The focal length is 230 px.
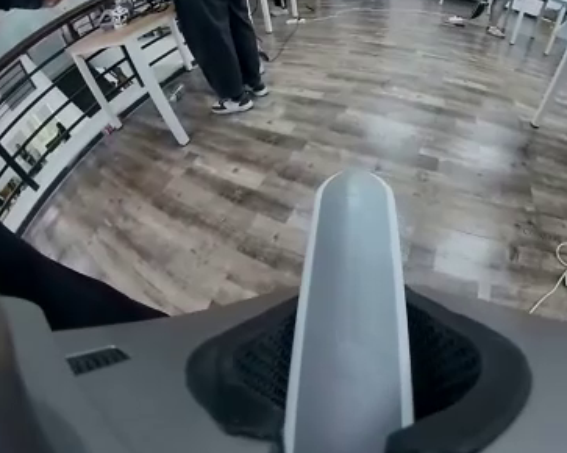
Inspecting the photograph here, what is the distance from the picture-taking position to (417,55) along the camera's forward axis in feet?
4.940

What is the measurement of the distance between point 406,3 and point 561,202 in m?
4.031

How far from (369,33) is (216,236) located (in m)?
2.545

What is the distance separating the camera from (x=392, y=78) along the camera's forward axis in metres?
1.391

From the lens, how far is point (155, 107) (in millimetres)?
1944

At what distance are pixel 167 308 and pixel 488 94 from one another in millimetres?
2300

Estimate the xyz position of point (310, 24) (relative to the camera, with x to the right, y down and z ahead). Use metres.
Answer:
(0.168, -2.541, 2.347)

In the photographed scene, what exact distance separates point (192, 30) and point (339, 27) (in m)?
2.051

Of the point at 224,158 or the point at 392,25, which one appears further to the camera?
the point at 392,25

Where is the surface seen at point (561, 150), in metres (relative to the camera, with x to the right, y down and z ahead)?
(1.645, -0.369, 0.732)

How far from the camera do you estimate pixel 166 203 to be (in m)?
1.296

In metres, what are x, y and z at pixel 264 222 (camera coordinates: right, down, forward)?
(-0.082, -0.016, 1.081)

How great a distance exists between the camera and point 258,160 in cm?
128.2

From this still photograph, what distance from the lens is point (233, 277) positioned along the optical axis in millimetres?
1001

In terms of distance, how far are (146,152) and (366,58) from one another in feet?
6.250

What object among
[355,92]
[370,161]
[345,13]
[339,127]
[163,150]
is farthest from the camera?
[345,13]

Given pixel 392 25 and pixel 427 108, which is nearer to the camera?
pixel 427 108

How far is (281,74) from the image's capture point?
1.740 m

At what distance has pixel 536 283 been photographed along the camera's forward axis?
1.962 feet

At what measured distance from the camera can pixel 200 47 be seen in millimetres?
1150

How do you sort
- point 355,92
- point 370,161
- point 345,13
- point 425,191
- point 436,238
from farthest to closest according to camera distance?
point 345,13 → point 355,92 → point 370,161 → point 425,191 → point 436,238

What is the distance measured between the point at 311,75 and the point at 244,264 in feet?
4.921

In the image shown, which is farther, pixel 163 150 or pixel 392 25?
pixel 392 25
